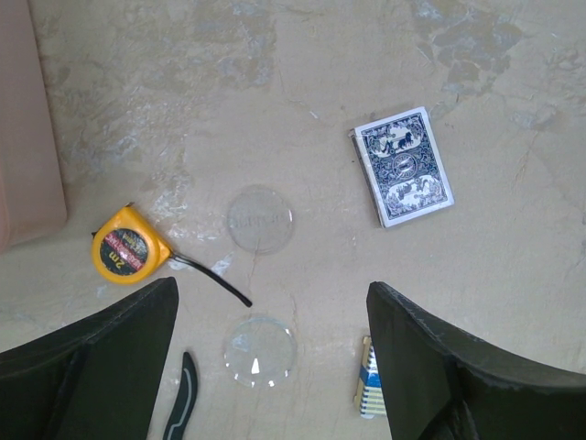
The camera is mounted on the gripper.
> How much distance separates the camera from the spot at x=222, y=145?
The camera is 0.352m from the spot at x=222, y=145.
> Determine whether the spot at x=153, y=338 or the spot at x=92, y=84 is closer to the camera.
The spot at x=153, y=338 sits closer.
> How far off is the spot at x=298, y=249 from whoever took this picture?
0.360m, roughly.
